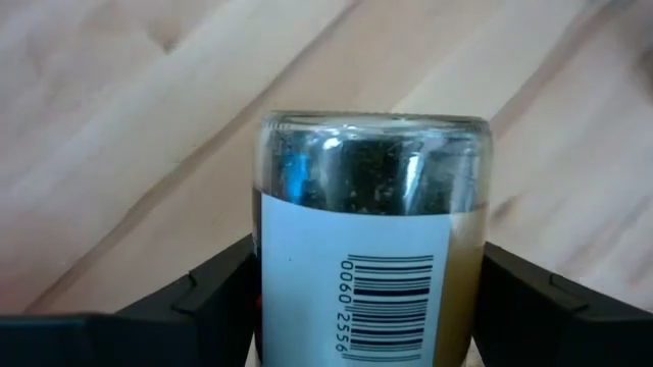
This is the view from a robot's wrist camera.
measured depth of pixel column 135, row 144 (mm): 143
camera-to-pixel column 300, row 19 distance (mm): 156
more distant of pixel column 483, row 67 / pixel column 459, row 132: pixel column 483, row 67
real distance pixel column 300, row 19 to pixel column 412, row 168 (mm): 126
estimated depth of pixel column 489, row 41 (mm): 186
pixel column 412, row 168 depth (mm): 61
